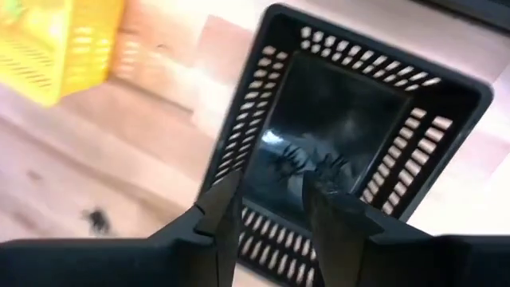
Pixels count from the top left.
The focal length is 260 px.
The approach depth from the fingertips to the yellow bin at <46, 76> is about 10 cm.
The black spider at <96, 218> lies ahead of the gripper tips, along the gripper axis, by 13 cm.
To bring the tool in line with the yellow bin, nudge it left.
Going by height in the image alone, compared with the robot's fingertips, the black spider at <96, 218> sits lower.
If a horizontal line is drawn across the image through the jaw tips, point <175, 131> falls above it.
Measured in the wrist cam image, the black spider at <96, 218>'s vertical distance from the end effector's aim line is 11 cm down.
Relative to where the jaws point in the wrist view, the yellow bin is 3 cm up.
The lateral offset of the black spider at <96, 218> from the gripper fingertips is 18 cm left.
